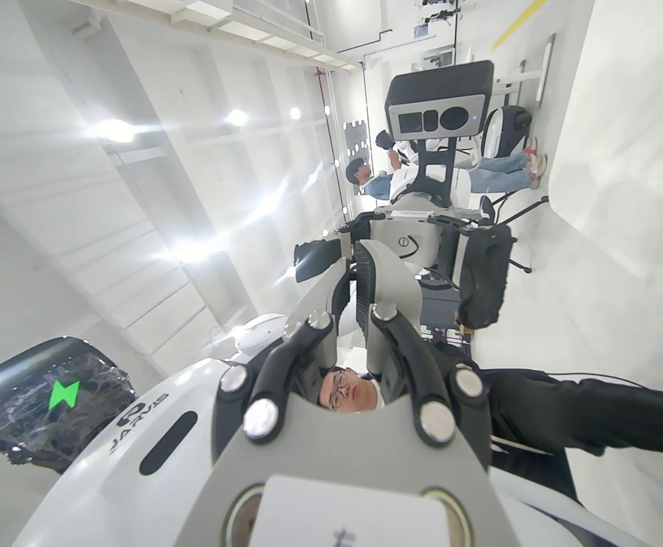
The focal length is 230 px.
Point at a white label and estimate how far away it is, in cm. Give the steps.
Location: (300, 512)
Endpoints: (259, 511), (444, 511)
Apparent size = 444 - 259 = 185 px
True size ~ 3.5 cm
Depth = focal length * true size / apparent size = 230 * 3.5 / 185 = 4.4 cm
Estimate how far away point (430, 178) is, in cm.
23.1
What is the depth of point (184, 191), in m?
3.310
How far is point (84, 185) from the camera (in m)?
2.450
